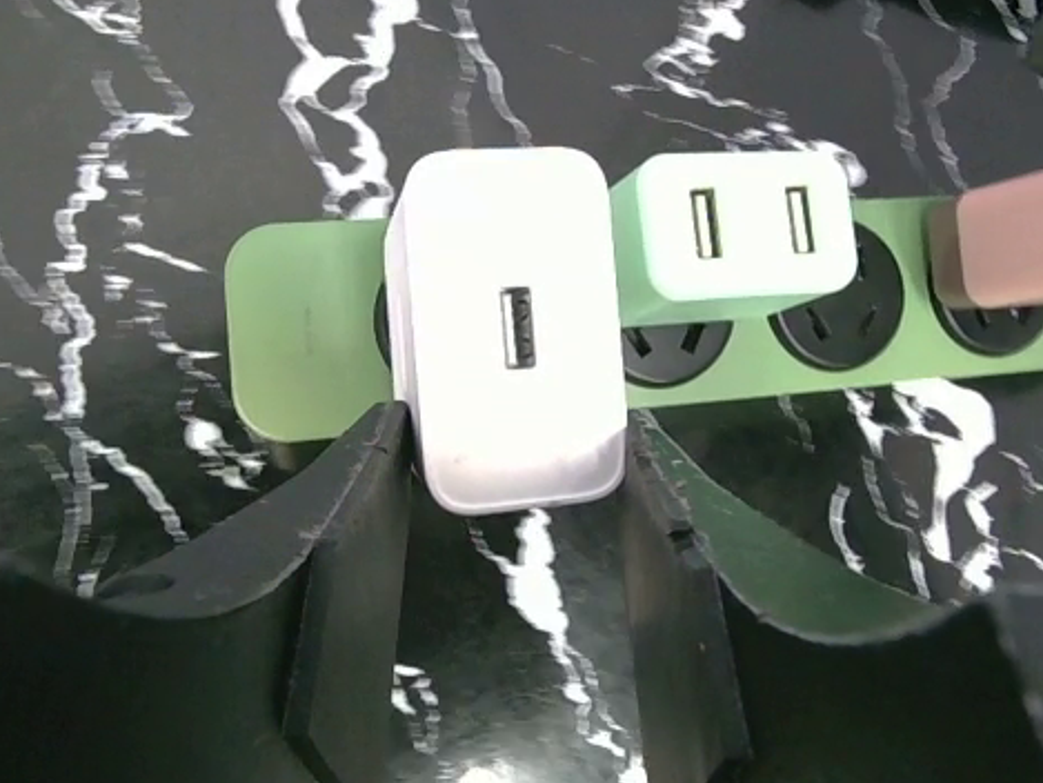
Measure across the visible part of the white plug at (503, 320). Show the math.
Actual span ≈ 5.5 cm
Opposite edges: (491, 149), (518, 508)
Span in pixels = √((518 − 491)² + (508 − 149)²) = 360 px
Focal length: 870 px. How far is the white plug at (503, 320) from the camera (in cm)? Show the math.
Distance = focal length × actual span ÷ span in pixels = 870 × 5.5 ÷ 360 = 13.3 cm
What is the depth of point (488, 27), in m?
0.245
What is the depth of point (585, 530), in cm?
21.3
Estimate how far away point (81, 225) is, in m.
0.207
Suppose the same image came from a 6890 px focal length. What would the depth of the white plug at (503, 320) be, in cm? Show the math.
Distance = focal length × actual span ÷ span in pixels = 6890 × 5.5 ÷ 360 = 105.3 cm
